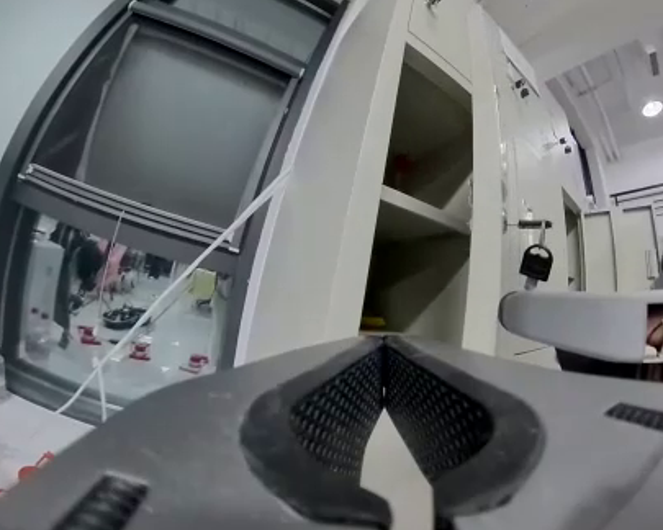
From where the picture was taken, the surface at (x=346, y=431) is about 9.0 cm away.
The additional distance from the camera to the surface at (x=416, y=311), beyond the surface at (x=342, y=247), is 30.4 cm.
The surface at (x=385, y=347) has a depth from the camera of 11.1 cm.
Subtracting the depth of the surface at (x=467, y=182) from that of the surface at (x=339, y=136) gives -13.2 cm.
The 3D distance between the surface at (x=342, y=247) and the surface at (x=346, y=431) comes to 14.4 cm.
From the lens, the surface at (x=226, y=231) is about 56.4 cm away.
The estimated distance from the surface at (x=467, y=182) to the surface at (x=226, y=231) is 54.2 cm.
